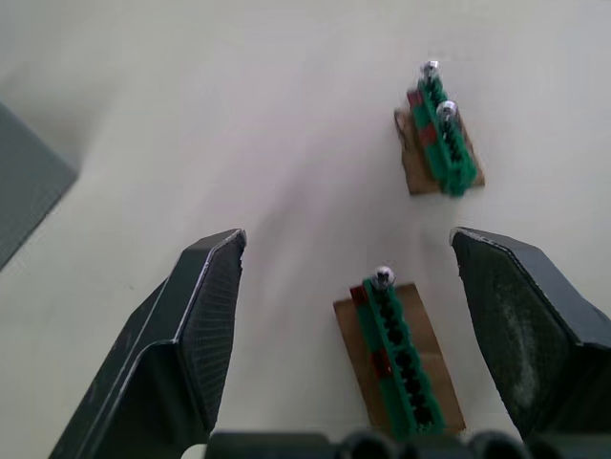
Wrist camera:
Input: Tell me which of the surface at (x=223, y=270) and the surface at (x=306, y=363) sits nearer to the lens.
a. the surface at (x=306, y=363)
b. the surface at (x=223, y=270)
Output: b. the surface at (x=223, y=270)
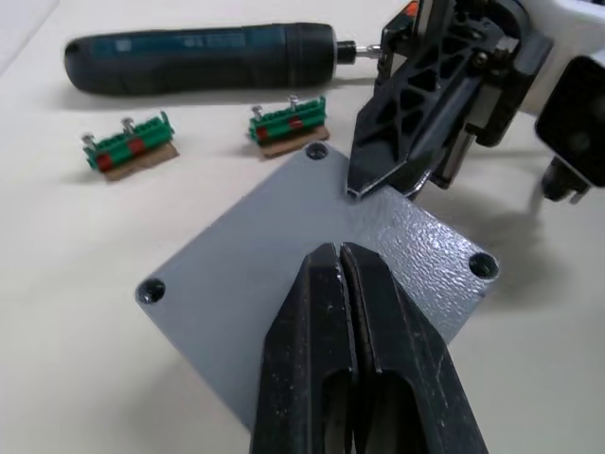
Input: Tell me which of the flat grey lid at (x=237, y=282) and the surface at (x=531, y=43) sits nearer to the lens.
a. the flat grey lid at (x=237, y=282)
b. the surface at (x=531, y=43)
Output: a. the flat grey lid at (x=237, y=282)
